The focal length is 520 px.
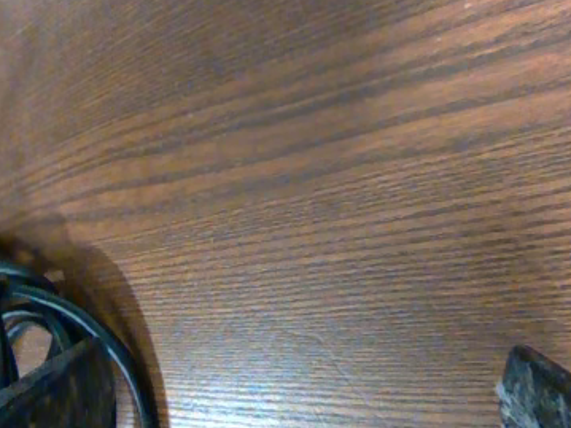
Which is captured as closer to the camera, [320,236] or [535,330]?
[535,330]

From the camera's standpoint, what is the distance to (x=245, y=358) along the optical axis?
0.550ft

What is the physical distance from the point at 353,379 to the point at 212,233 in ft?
0.220

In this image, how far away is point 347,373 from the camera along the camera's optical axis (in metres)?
0.145

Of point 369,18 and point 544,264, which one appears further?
point 369,18

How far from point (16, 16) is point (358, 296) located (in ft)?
0.748

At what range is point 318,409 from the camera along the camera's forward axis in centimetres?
15.1

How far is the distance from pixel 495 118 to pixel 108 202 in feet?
0.500

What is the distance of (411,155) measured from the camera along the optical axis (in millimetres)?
133

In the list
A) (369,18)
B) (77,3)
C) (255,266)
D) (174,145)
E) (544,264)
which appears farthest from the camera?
(77,3)

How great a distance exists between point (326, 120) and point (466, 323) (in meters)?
0.067

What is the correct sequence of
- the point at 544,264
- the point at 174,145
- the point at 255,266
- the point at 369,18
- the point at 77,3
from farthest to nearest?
1. the point at 77,3
2. the point at 174,145
3. the point at 255,266
4. the point at 369,18
5. the point at 544,264

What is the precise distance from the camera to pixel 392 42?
13.6 cm

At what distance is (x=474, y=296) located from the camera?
0.123 meters

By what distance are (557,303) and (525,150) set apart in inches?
1.38

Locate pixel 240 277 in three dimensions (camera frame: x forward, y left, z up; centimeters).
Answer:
(16.8, 1.4, -2.0)

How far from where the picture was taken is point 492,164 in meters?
0.121

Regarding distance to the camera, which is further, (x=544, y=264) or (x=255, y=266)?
(x=255, y=266)

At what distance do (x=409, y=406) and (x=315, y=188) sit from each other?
0.210 ft

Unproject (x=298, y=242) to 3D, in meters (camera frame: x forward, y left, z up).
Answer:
(0.155, -0.004, -0.008)

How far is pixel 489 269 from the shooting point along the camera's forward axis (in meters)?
0.121

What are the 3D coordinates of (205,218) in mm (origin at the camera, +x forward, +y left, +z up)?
(178, 27, -1)

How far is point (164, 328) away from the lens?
0.626 feet
